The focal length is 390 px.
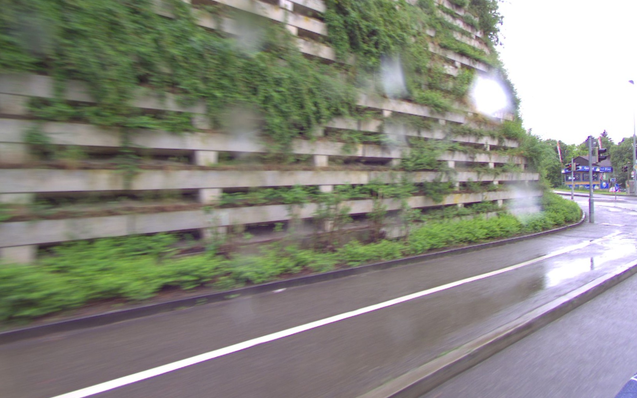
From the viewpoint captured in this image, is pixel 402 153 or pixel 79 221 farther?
pixel 402 153

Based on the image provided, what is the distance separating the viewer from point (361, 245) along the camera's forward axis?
22.8 ft

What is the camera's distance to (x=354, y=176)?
319 inches

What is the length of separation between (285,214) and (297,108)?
222cm

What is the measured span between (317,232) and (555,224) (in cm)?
901

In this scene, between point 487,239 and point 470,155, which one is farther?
point 470,155

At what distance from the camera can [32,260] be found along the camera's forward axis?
465 cm

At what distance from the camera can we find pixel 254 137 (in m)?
6.73

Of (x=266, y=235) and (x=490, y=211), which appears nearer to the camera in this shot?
(x=266, y=235)

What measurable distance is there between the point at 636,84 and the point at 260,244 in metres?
41.0

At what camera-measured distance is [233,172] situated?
20.8 feet

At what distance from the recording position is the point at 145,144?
5.63 metres

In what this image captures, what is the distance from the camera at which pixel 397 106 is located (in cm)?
962

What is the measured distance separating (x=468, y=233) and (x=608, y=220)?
32.3ft

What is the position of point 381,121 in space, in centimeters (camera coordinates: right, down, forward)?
(150, -174, 893)

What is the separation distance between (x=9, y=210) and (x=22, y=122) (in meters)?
1.04

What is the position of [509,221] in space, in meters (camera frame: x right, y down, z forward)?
(5.33, 0.60, 10.54)

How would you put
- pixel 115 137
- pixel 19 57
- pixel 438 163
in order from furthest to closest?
1. pixel 438 163
2. pixel 115 137
3. pixel 19 57

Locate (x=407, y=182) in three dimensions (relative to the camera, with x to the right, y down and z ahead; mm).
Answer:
(2121, -378, 9097)

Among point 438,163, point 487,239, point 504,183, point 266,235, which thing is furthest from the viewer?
point 504,183

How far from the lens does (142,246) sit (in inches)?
208

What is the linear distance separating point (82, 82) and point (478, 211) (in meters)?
9.69

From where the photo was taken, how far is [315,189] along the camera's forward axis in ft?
25.2
